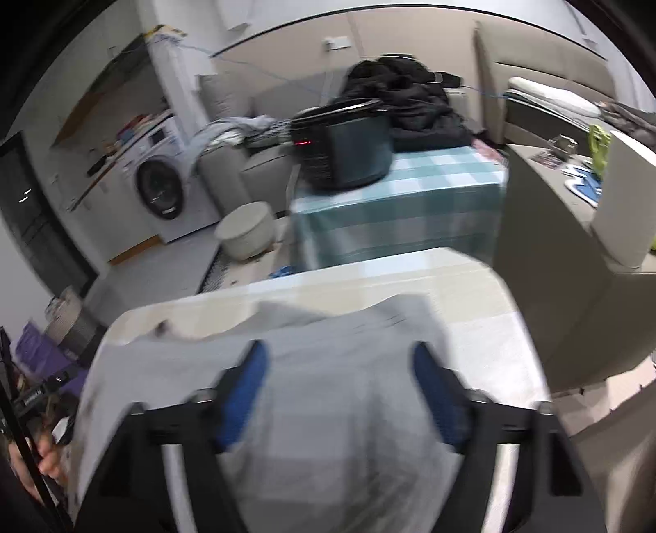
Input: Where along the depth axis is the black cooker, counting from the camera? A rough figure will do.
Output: About 61 cm.
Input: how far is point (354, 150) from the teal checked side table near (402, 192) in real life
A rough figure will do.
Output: About 18 cm.
